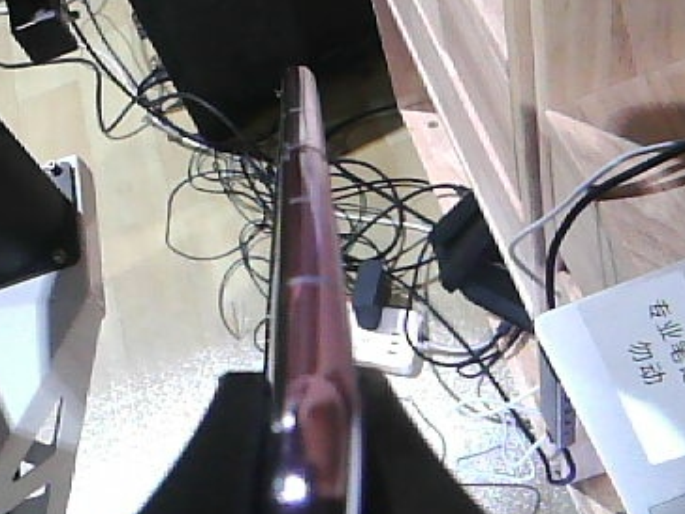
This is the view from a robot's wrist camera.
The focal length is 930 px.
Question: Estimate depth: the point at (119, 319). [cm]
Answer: 142.1 cm

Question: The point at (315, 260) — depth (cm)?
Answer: 12.0 cm

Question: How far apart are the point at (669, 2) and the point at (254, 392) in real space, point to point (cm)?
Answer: 43.1 cm

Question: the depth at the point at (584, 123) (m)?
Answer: 0.512 m

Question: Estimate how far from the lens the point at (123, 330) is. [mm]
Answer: 1407 mm

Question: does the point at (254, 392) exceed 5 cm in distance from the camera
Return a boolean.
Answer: true

